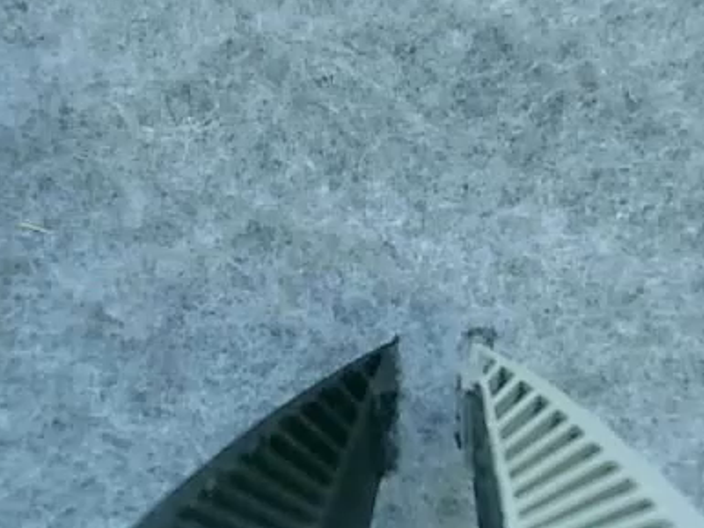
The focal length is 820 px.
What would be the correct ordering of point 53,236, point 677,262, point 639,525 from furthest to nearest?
point 53,236 > point 677,262 > point 639,525

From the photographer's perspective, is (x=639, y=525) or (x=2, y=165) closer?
(x=639, y=525)

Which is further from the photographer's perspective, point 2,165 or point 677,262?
point 2,165

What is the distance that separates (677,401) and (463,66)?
6.3 cm

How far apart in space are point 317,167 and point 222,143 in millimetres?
17

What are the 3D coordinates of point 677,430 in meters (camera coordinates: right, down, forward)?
(0.051, 0.026, 0.126)

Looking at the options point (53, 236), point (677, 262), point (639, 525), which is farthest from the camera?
point (53, 236)

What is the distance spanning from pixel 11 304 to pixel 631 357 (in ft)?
0.343

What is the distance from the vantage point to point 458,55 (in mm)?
134

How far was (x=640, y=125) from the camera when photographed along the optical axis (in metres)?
0.128

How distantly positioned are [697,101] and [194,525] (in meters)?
0.096

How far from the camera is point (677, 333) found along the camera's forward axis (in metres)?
0.126

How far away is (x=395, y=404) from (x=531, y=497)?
0.036 metres

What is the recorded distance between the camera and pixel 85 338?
0.146 m

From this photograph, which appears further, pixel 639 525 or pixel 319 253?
pixel 319 253

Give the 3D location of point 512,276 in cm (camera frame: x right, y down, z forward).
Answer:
(2.6, 0.2, 13.1)

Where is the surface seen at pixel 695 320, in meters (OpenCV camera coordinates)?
(0.054, 0.009, 0.126)

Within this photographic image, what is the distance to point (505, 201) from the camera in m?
0.132

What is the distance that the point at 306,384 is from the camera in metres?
0.138

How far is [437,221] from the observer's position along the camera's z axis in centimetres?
13.4

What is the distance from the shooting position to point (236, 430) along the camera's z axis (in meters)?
0.140

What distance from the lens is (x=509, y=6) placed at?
0.133 metres

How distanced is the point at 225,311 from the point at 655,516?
7.7 centimetres
